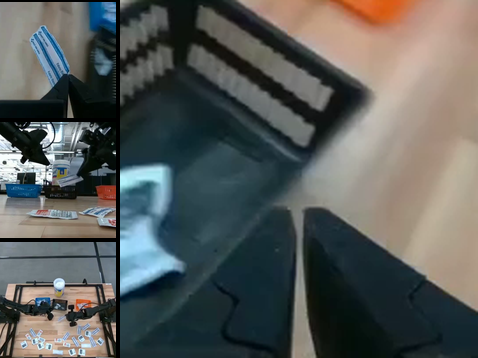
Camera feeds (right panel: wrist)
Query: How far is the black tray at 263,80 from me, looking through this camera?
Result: about 27.7 centimeters
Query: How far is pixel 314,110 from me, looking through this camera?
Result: about 26.9 centimeters
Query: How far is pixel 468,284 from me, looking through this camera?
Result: about 27.2 centimeters
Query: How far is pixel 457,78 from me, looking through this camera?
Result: about 34.6 centimeters
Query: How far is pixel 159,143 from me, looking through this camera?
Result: about 27.8 centimeters
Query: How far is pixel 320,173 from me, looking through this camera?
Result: about 28.9 centimeters
